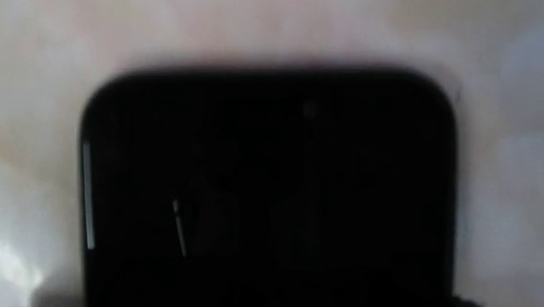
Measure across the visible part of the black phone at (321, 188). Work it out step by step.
Real size ≈ 7.3 cm
Opposite edges: (80, 188), (456, 188)
Size in the image = 456 - 80 = 376 px
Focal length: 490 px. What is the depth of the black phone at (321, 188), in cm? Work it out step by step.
Distance = focal length · real size / size in the image = 490 · 7.3 / 376 = 9.5 cm
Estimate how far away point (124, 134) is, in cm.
8.9
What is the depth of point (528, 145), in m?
0.094
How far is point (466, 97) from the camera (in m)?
0.094
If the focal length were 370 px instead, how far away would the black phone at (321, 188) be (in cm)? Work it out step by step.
Distance = focal length · real size / size in the image = 370 · 7.3 / 376 = 7.2 cm
